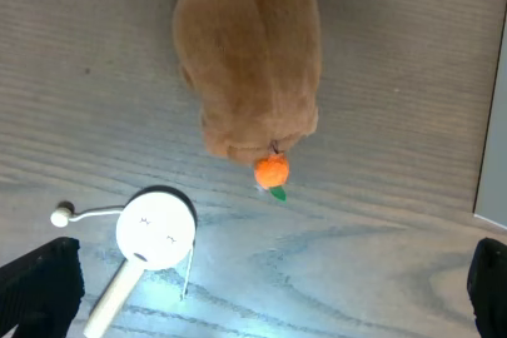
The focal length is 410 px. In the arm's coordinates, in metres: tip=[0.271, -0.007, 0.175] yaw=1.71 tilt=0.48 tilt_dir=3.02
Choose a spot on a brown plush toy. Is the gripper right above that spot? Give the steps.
Brown plush toy: pixel (245, 23)
Where the gripper would land: (232, 168)
Gap right in the image: about 0.002 m
Gap up in the image: about 0.079 m
Image right, in the arm's axes = (cos(yaw), sin(yaw)) = (cos(1.71), sin(1.71)) = (-0.139, 0.990)
Image up, in the arm's axes = (-sin(yaw), cos(yaw)) = (-0.990, -0.139)
Move = gap right * image right + gap up * image up = 0.002 * (-0.139, 0.990) + 0.079 * (-0.990, -0.139) = (-0.078, -0.009) m
New position = tip + move = (0.271, -0.007) + (-0.078, -0.009) = (0.193, -0.016) m
Distance to move = sqrt((-0.078)^2 + (-0.009)^2) = 0.079 m
Lined up (within 0.02 m)? 0.079 >= 0.02, so no
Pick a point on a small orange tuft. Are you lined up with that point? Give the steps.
Small orange tuft: pixel (273, 165)
Where the gripper would land: (232, 168)
Gap right in the image: about 0.022 m
Gap up in the image: about 0.007 m
Image right, in the arm's axes = (cos(yaw), sin(yaw)) = (cos(1.71), sin(1.71)) = (-0.139, 0.990)
Image up, in the arm's axes = (-sin(yaw), cos(yaw)) = (-0.990, -0.139)
Move = gap right * image right + gap up * image up = 0.022 * (-0.139, 0.990) + 0.007 * (-0.990, -0.139) = (-0.010, 0.021) m
New position = tip + move = (0.271, -0.007) + (-0.010, 0.021) = (0.261, 0.014) m
Distance to move = sqrt((-0.010)^2 + 0.021^2) = 0.023 m
Lined up (within 0.02 m)? 0.023 >= 0.02, so no
